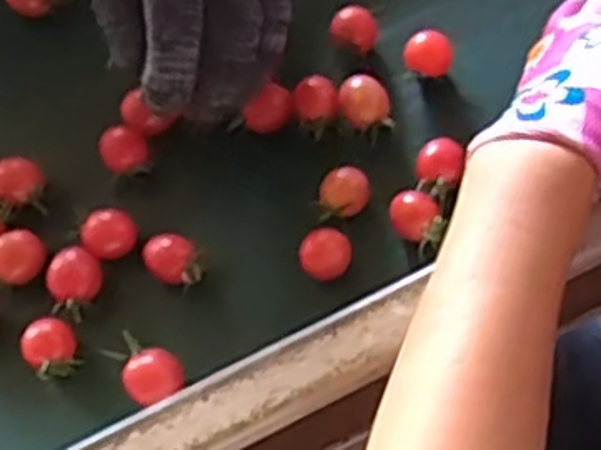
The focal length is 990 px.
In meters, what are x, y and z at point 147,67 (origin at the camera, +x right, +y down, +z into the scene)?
(-0.070, -0.073, 0.494)

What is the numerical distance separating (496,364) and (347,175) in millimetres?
176

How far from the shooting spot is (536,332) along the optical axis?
14.93 inches

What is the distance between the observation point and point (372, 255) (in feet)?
1.73

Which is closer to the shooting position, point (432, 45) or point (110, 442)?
point (110, 442)

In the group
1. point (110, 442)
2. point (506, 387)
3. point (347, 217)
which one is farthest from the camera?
point (347, 217)

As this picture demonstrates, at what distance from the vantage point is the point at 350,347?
449mm

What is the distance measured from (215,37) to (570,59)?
169mm

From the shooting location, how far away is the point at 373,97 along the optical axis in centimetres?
54.1

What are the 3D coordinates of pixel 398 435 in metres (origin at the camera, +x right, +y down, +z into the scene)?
(0.037, 0.079, 0.368)

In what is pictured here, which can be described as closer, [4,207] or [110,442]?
[110,442]

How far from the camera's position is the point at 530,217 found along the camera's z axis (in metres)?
0.39

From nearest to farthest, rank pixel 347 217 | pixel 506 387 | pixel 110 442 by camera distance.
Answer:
pixel 506 387 → pixel 110 442 → pixel 347 217

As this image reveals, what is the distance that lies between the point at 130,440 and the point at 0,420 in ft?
0.36

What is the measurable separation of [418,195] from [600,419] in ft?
0.76

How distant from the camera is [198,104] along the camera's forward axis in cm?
51.5

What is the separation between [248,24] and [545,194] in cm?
17.9

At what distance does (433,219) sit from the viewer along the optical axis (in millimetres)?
496

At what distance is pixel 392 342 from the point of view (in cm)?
44.6

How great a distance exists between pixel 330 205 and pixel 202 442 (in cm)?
14.3

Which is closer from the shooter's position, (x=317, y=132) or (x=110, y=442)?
(x=110, y=442)

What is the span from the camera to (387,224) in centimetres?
51.5

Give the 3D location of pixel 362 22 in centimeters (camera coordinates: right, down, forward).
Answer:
(3.5, -11.0, 56.1)
